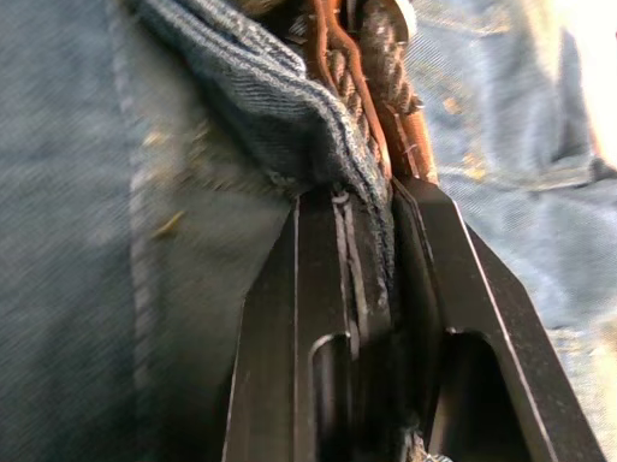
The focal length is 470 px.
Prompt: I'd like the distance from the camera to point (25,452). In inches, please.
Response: 3.5

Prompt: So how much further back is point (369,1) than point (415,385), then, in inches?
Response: 1.1

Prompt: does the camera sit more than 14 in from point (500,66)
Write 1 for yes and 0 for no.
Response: 0

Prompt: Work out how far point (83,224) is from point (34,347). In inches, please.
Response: 1.0

